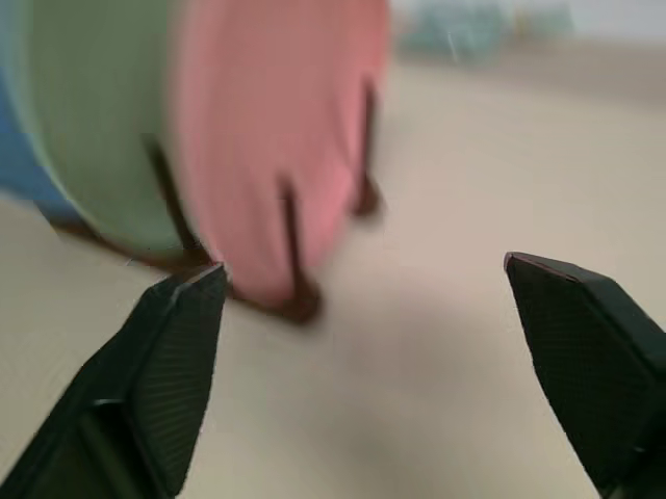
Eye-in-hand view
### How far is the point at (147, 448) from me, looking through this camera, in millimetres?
Roughly 61 mm from the viewpoint.

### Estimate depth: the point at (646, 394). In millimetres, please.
I'd estimate 59 mm.

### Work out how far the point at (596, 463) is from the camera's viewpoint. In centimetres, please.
About 6.9 cm from the camera.

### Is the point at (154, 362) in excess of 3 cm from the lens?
yes

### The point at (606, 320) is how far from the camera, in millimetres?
Maybe 66 mm.

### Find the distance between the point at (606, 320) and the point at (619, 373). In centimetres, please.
Roughly 0.8 cm.

